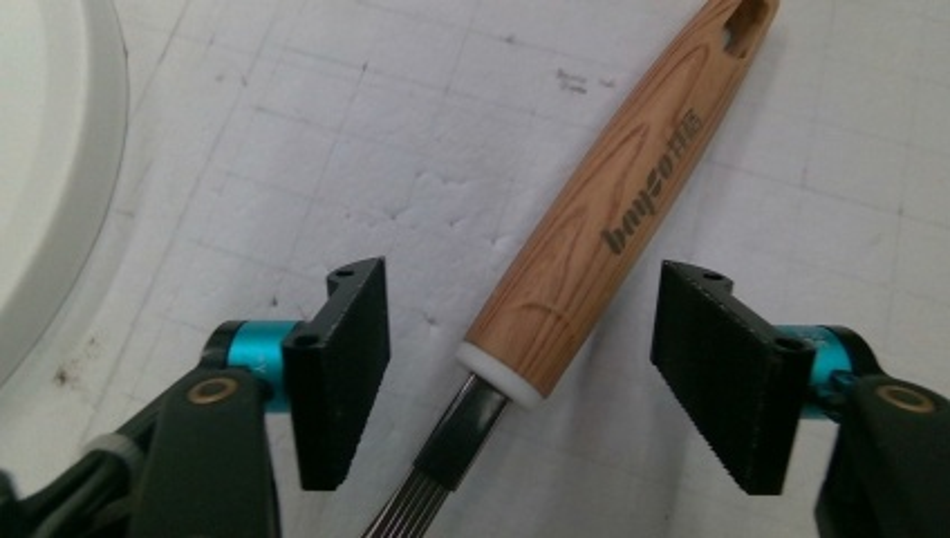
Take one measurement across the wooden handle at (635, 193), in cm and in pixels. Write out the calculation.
True size ≈ 2.1 cm
Edges: (584, 160), (667, 214)
Apparent size = √((667 − 584)² + (214 − 160)²) = 99 px
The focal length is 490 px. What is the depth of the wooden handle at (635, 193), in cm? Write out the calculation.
Depth = focal length × true size / apparent size = 490 × 2.1 / 99 = 10.4 cm
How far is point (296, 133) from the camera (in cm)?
12.9
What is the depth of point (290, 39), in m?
0.135
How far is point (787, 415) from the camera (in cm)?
6.6
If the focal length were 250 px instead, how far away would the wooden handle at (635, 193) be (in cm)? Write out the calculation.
Depth = focal length × true size / apparent size = 250 × 2.1 / 99 = 5.3 cm
